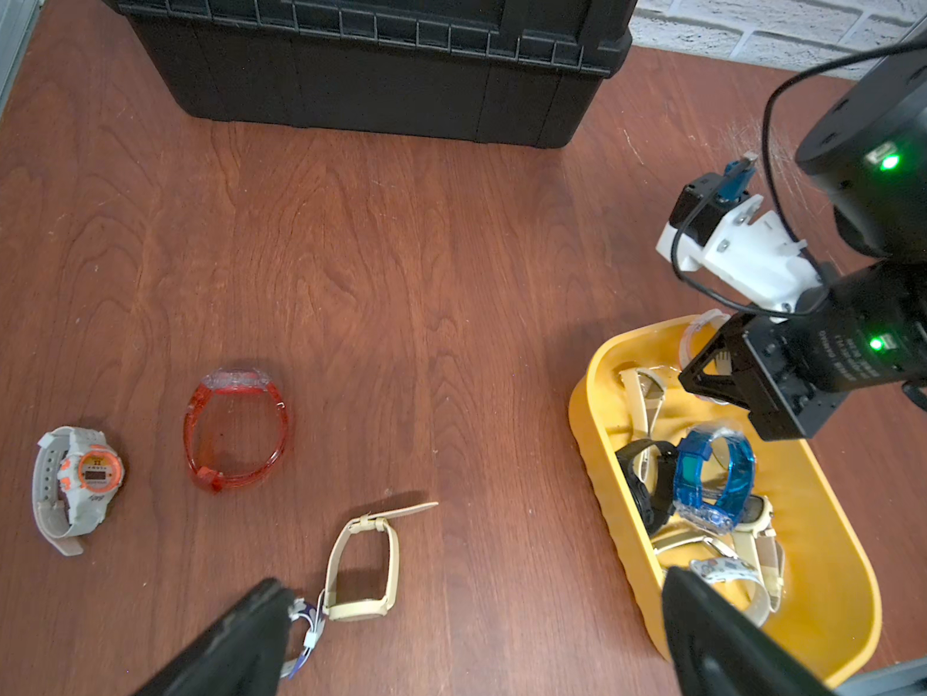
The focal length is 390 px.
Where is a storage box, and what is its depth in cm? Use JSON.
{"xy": [472, 69], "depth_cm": 34.5}
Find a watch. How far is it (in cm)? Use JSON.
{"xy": [77, 461], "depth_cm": 23.7}
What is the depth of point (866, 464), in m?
0.382
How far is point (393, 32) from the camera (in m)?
0.310
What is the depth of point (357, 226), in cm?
36.1
